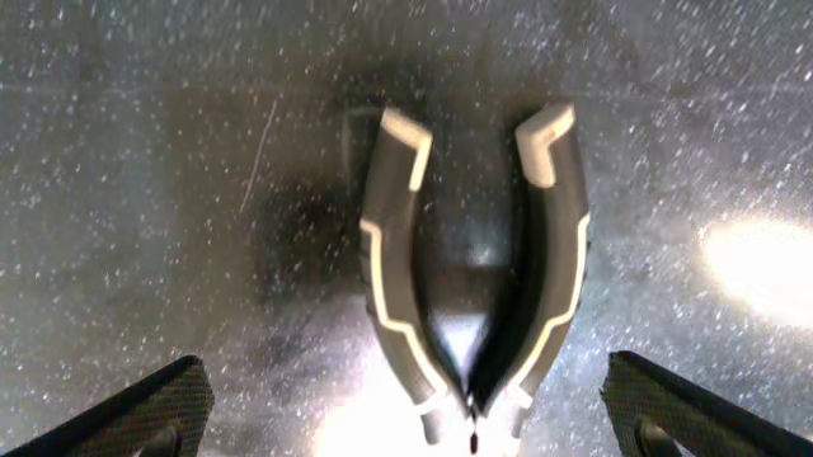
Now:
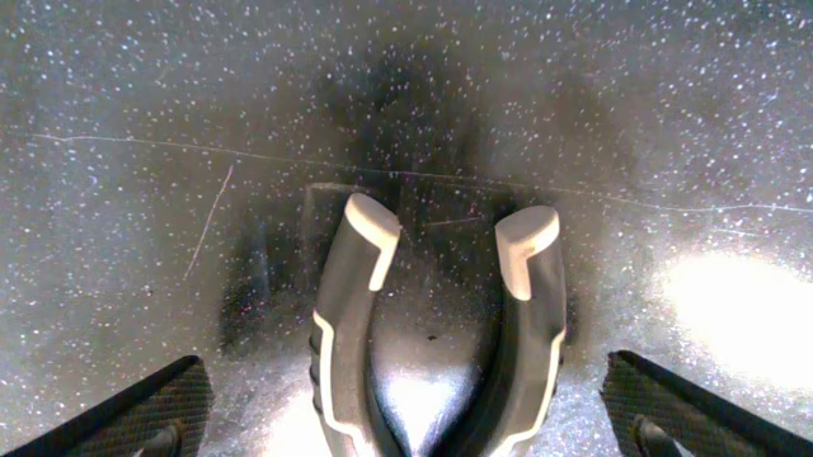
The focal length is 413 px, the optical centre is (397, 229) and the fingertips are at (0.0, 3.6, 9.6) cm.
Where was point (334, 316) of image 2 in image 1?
[380, 219]
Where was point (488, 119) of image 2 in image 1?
[499, 33]
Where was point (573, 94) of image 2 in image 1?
[574, 0]
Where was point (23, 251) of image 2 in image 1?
[102, 199]
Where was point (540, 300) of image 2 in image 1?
[563, 184]
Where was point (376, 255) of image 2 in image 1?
[414, 155]
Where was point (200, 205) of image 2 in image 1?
[249, 140]
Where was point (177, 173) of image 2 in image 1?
[228, 112]
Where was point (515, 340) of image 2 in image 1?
[543, 230]
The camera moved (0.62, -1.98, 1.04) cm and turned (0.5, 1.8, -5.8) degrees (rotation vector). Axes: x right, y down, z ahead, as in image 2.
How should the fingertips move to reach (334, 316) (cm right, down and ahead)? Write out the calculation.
Same point in image 1: (380, 219)
Lens distortion: small
Without the rotation = (380, 219) rotated by (-0.5, -1.8, 5.8) degrees = (368, 220)
Shift in y = 220 - 316 = -96 px
Pixels from centre = 220 - 229 = -9 px
Depth = (focal length * move down - pixels from centre * move ahead) / shift = (413 * (-1.98) - (-9) * 1.04) / (-96) = (-817.74 - (-9.36)) / (-96) = -808.38 / (-96) = 8.4 cm
Right of the camera = (x - centre x) * depth / focal length = (334 - 397) * 8.4 / 413 = -1.3 cm
Down from the camera = (y - centre y) * depth / focal length = (316 - 229) * 8.4 / 413 = 1.8 cm
From the fingertips = (right, down, depth) - fingertips = (-1.3, 1.8, 8.4) - (0.0, 3.6, 9.6) = (-1.3, -1.8, -1.2) cm
Between the fingers? no
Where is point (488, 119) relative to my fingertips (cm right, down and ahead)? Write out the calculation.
Same point in image 1: (499, 33)
Lens distortion: small
Without the rotation = (499, 33) rotated by (-0.5, -1.8, 5.8) degrees = (504, 49)
Shift in y = 49 - 119 = -70 px
Pixels from centre = 49 - 229 = -180 px
Depth = (focal length * move down - pixels from centre * move ahead) / shift = (413 * (-1.98) - (-180) * 1.04) / (-70) = (-817.74 - (-187.2)) / (-70) = -630.54 / (-70) = 9.0 cm
Right of the camera = (x - centre x) * depth / focal length = (488 - 397) * 9.0 / 413 = 2.0 cm
Down from the camera = (y - centre y) * depth / focal length = (119 - 229) * 9.0 / 413 = -2.4 cm
From the fingertips = (right, down, depth) - fingertips = (2.0, -2.4, 9.0) - (0.0, 3.6, 9.6) = (2.0, -6.0, -0.6) cm
Between the fingers? no
